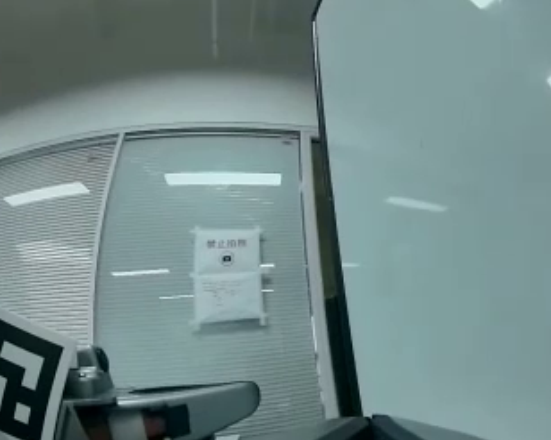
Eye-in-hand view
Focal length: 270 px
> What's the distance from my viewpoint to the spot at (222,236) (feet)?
5 feet
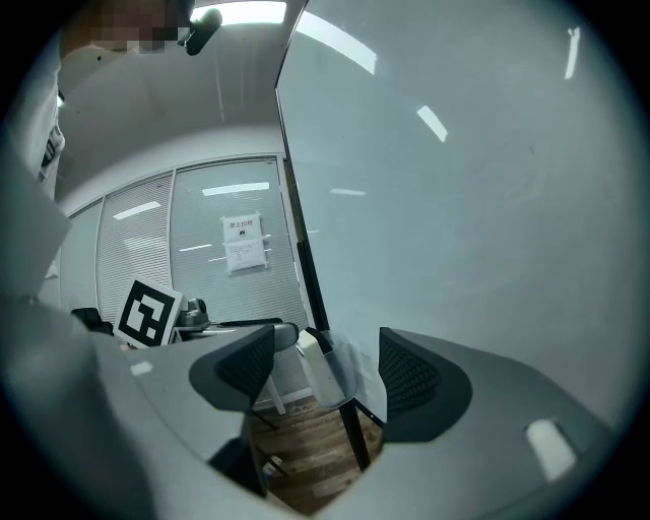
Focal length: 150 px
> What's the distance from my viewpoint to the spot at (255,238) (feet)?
4 feet
